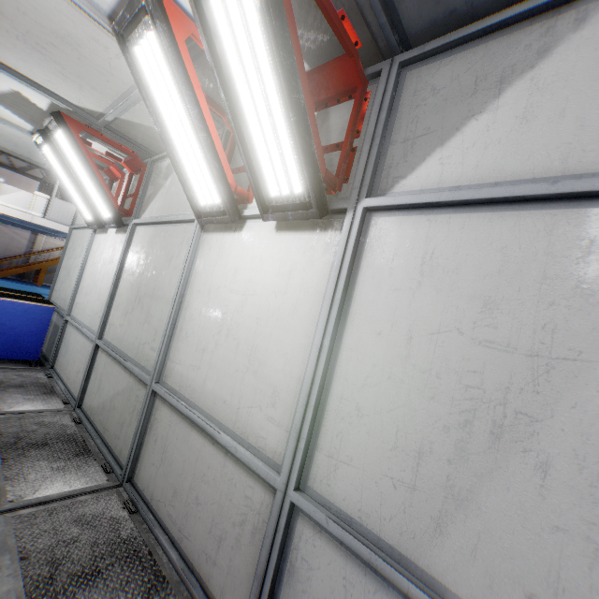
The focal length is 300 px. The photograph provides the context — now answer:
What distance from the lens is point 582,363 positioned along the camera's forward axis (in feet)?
3.86

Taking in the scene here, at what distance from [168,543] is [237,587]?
83cm

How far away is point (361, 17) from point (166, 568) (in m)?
4.13

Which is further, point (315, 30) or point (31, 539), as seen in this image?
point (31, 539)

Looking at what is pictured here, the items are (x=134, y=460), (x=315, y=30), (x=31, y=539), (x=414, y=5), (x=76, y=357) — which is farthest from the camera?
(x=76, y=357)

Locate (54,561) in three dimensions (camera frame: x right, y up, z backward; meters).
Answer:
(-1.74, -1.86, -2.13)

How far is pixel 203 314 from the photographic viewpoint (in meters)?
2.92

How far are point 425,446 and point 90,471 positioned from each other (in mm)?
3487

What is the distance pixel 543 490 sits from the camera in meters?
1.17

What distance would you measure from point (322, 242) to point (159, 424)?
241 cm

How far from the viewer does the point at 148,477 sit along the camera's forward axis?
290cm

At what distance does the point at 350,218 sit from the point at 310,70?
51.9 inches

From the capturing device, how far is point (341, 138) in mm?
2268

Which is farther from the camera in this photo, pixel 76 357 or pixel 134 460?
pixel 76 357

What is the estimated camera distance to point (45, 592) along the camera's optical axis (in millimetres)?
1916

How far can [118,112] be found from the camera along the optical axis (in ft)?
12.0

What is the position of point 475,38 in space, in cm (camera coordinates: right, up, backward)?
(103, 152, -175)

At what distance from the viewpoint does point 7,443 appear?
129 inches

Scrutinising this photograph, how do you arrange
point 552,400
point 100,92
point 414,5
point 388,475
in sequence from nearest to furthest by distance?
point 552,400
point 388,475
point 414,5
point 100,92

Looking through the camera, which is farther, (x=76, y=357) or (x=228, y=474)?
(x=76, y=357)

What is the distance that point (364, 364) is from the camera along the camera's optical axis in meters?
1.75

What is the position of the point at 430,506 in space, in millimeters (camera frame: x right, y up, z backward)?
(611, -963, -1392)

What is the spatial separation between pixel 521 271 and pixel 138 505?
11.7 feet
